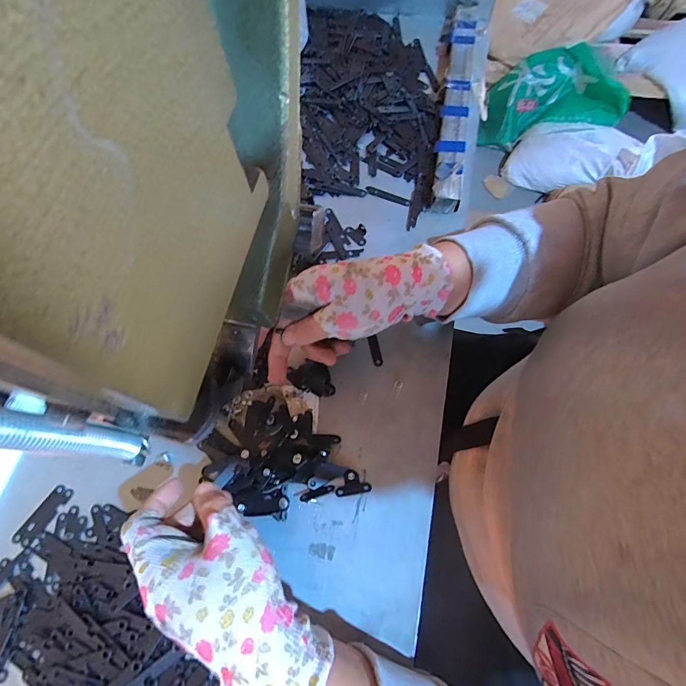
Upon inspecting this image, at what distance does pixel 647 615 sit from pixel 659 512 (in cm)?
5.3

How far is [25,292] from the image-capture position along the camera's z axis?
62 mm

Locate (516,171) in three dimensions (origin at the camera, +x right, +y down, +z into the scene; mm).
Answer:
(636, -627, 1439)

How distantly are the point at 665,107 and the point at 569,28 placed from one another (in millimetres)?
465

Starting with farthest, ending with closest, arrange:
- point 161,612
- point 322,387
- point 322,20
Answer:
point 322,20
point 322,387
point 161,612

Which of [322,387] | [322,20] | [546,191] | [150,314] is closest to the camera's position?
[150,314]

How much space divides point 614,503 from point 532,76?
1.72 m

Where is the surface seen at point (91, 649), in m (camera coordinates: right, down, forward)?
(-0.182, 0.222, 0.285)

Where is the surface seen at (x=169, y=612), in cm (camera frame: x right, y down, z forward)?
(-9.6, 14.9, 21.7)

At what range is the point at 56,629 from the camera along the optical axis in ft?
0.96

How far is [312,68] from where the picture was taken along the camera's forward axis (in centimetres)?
51.4

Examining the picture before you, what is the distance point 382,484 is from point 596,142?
165.5cm

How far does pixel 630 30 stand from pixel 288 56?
2183mm

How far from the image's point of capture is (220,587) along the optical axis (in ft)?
0.72

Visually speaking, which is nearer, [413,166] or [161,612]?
[161,612]

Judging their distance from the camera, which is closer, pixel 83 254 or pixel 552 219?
pixel 83 254

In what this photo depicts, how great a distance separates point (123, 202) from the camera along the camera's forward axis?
0.08 meters

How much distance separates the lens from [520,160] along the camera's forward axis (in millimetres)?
1420

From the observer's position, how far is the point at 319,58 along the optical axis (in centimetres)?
52.1

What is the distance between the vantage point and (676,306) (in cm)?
22.5

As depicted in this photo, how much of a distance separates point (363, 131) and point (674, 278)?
0.37 metres

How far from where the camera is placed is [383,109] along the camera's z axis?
1.571 feet

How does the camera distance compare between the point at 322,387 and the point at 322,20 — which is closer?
the point at 322,387
